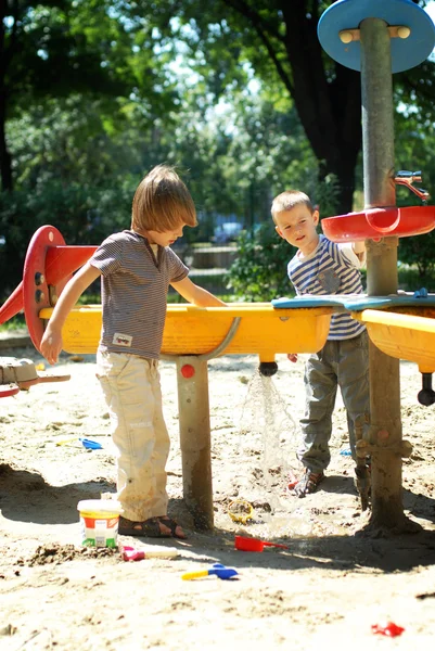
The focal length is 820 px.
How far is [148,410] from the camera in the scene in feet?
9.29

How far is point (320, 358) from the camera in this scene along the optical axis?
142 inches

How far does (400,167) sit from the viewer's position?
2755cm

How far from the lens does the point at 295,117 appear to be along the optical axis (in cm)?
3719

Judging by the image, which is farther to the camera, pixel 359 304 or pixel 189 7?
pixel 189 7

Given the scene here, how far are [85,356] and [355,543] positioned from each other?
4596 millimetres

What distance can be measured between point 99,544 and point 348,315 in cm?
149

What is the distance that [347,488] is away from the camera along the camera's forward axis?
11.9ft

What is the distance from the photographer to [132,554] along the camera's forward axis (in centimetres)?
256

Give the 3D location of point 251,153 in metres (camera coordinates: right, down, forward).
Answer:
(1.55, -7.94, 37.62)

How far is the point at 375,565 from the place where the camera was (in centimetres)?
265

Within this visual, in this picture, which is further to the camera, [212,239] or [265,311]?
[212,239]

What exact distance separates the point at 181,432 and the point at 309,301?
73 cm

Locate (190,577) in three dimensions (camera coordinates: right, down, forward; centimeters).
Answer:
(-8, 72, 233)

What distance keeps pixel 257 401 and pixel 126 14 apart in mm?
11545

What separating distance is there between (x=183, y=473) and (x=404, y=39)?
5.94 ft

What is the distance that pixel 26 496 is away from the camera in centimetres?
337

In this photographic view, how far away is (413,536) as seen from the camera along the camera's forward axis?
296 cm

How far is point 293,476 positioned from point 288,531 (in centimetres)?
52

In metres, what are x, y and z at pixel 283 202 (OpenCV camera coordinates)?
(0.28, -0.52, 3.44)

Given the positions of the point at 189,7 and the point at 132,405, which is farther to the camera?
the point at 189,7

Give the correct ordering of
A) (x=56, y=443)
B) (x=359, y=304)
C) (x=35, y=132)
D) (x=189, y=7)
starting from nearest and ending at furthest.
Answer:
(x=359, y=304)
(x=56, y=443)
(x=189, y=7)
(x=35, y=132)

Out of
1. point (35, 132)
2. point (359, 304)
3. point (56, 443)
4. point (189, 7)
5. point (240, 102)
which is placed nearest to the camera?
point (359, 304)
